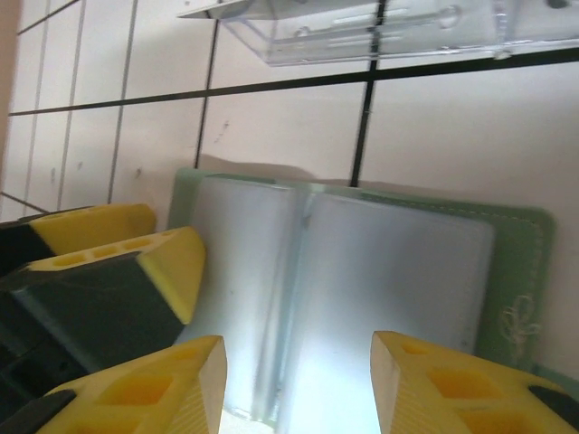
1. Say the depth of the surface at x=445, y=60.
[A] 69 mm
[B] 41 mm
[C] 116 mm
[C]
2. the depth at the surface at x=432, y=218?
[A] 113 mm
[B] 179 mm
[A]
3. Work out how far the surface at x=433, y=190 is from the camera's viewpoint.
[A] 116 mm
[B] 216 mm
[A]
